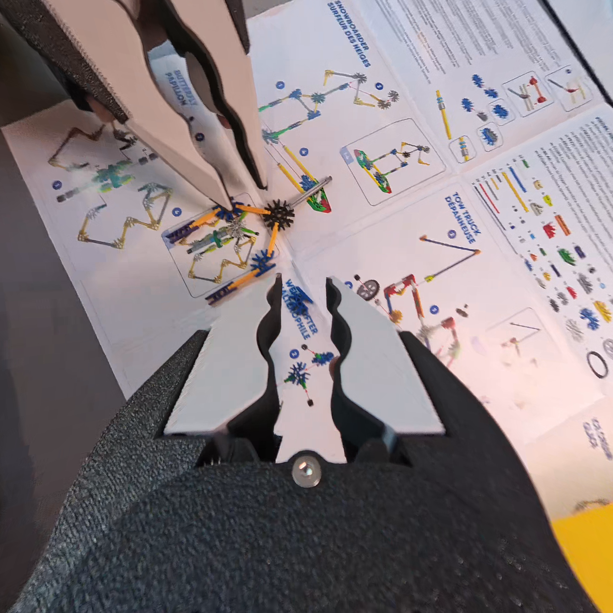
1. distance from point (8, 331) to the grey worktop at (43, 331)?
0.023 m.
2. Find the depth of the grey worktop at (43, 331).
0.175 m.
3. How far does point (79, 127) lie from the point of view of this shot?
0.191 m.
4. How far away does point (145, 103) sit from the point where this was shot?
0.119 m.
5. Guess how far point (325, 61) is from the lens.
0.203 m.
6. How far away from the viewer does point (121, 193) sit?
0.187 m.
7. How far apart are point (325, 61) and point (145, 103) in real space, point to point?
0.158 m.
